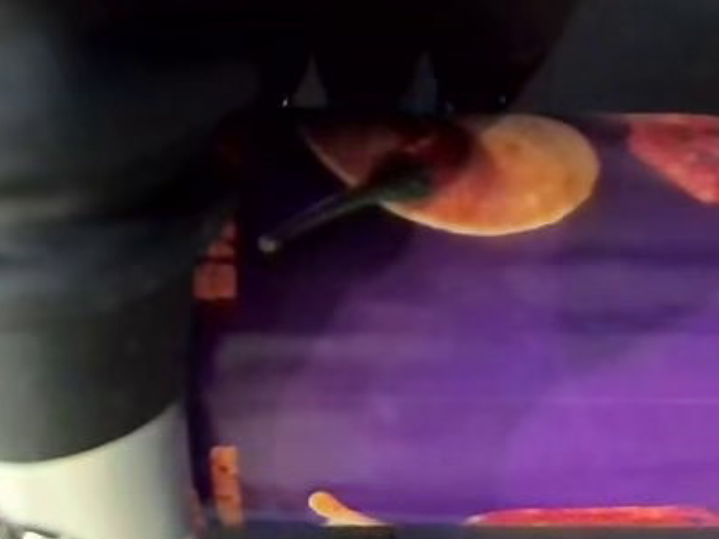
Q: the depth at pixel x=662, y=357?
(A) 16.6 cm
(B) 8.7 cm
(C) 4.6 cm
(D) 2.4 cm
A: B
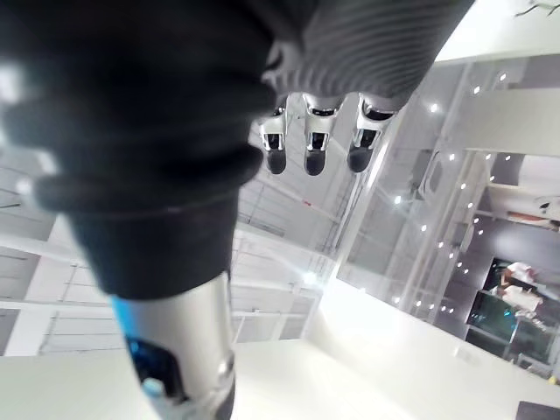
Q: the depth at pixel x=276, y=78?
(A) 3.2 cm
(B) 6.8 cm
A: B
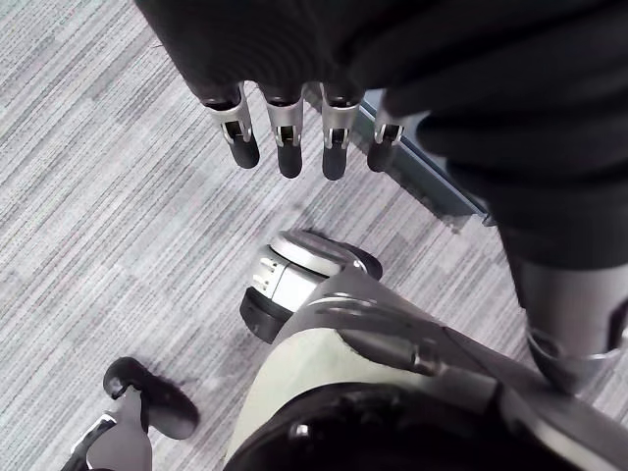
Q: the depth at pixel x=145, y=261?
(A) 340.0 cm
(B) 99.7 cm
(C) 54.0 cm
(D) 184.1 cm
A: C
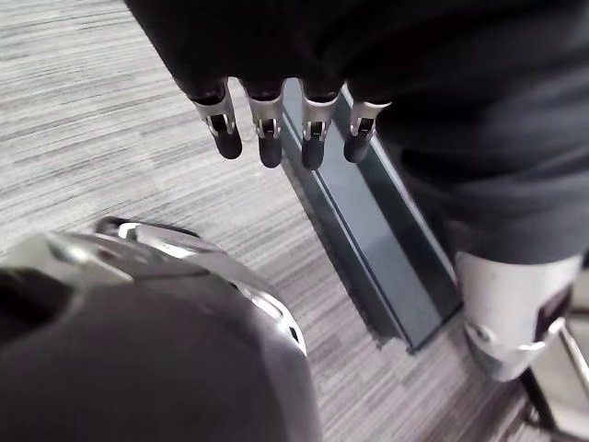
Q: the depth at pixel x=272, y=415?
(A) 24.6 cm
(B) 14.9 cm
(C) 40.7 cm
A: B
